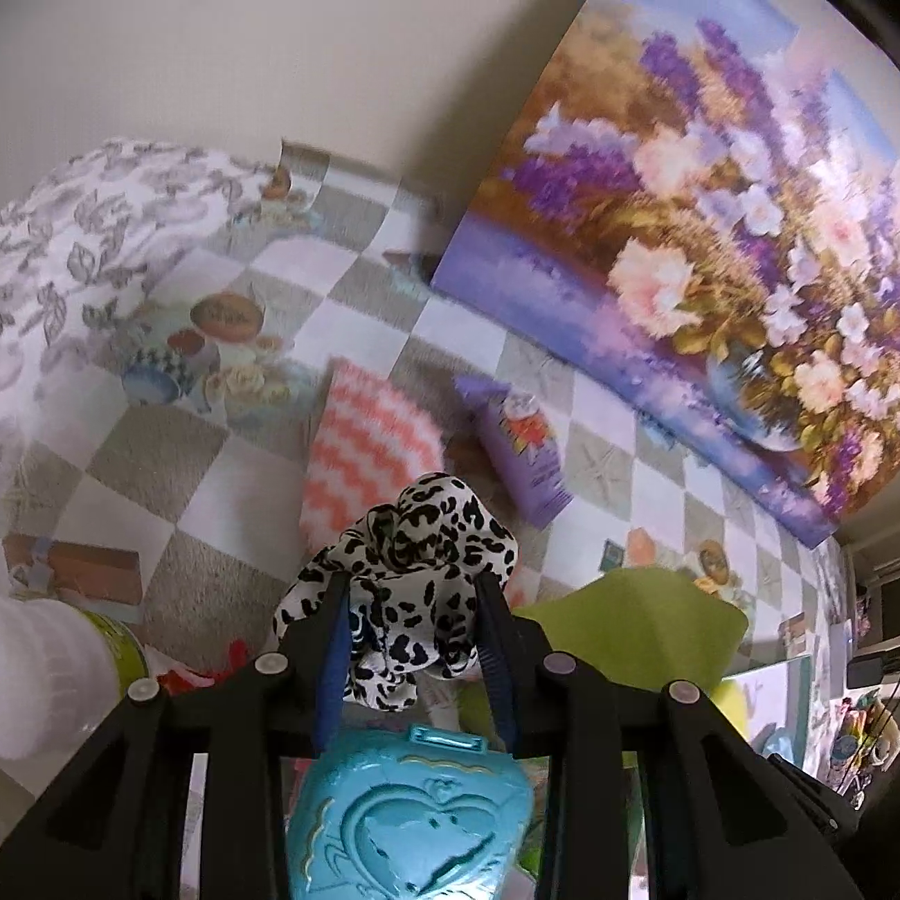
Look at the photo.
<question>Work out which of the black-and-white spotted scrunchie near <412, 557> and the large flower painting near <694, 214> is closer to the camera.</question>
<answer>black-and-white spotted scrunchie</answer>
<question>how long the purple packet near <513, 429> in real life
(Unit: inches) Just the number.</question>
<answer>3.8</answer>
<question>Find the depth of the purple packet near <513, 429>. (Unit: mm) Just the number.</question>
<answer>234</answer>
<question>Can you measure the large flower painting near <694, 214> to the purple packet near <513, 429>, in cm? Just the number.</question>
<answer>21.6</answer>
